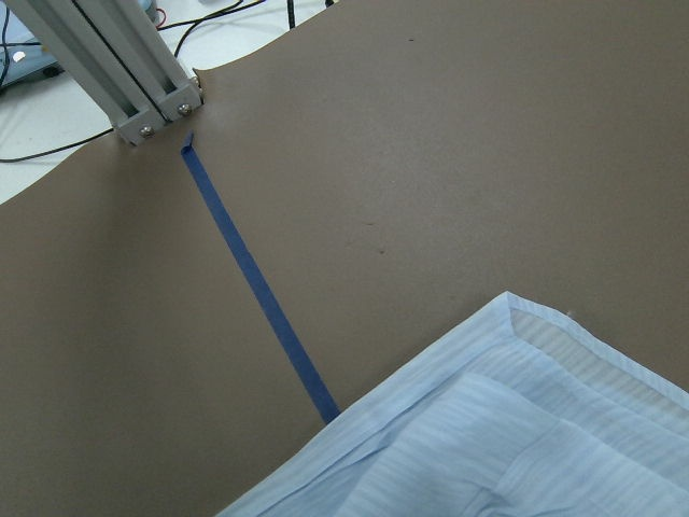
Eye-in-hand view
Looking through the camera, the surface at (6, 423) is about 30.4 cm away.
The estimated depth of the surface at (153, 475) from the camera is 27.0 cm.
The depth of the surface at (299, 386) is 27.5 cm.
